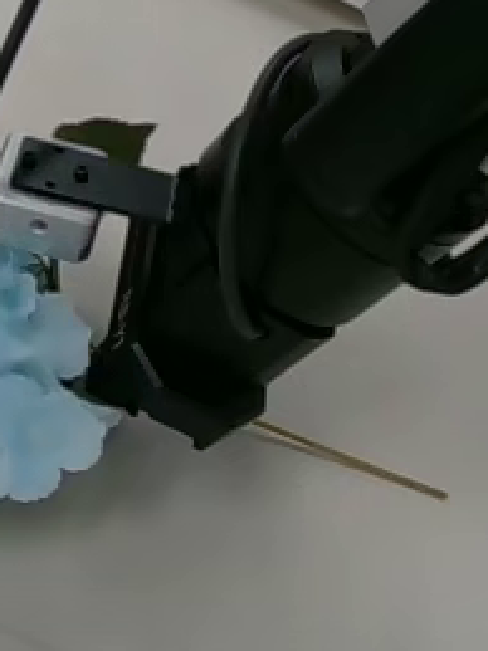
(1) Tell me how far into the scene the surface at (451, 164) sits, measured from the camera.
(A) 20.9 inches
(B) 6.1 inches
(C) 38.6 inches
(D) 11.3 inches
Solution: (D) 11.3 inches
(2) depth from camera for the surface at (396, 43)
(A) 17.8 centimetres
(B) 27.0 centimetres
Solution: (B) 27.0 centimetres
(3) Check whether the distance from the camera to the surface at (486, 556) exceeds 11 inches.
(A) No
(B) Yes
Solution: (B) Yes
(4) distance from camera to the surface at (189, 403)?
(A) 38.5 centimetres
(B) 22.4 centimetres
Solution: (A) 38.5 centimetres
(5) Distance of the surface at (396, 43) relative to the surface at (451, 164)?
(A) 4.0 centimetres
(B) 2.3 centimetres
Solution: (A) 4.0 centimetres
